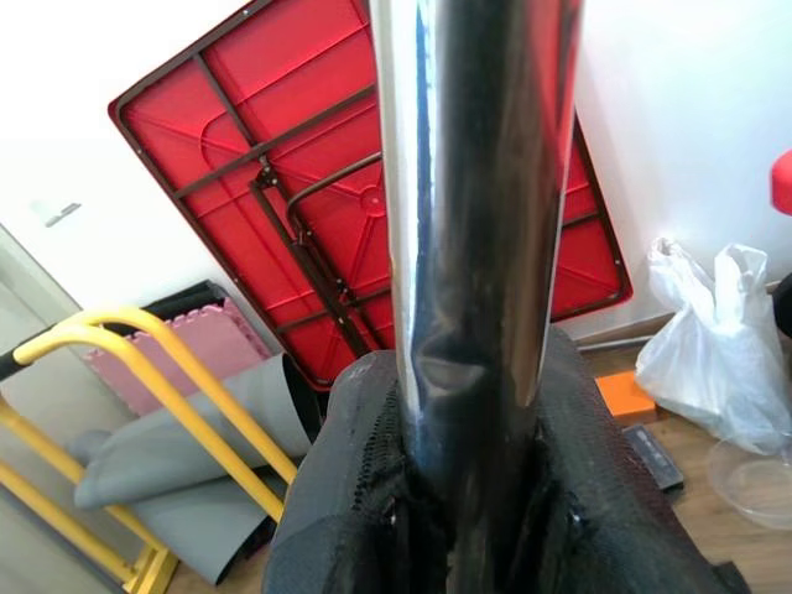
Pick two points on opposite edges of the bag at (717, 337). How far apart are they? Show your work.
True size ≈ 35.3 cm
Endpoints: (711, 432), (724, 249)
Size in pixels = √((724 − 711)² + (432 − 249)²) = 183 px
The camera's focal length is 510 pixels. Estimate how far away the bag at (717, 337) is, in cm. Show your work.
Depth = focal length × true size / size in pixels = 510 × 35.3 / 183 = 98.4 cm
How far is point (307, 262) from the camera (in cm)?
115.3
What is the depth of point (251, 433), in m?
1.210
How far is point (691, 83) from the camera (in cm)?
95.9
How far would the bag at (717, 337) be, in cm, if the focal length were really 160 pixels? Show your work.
Depth = focal length × true size / size in pixels = 160 × 35.3 / 183 = 30.9 cm
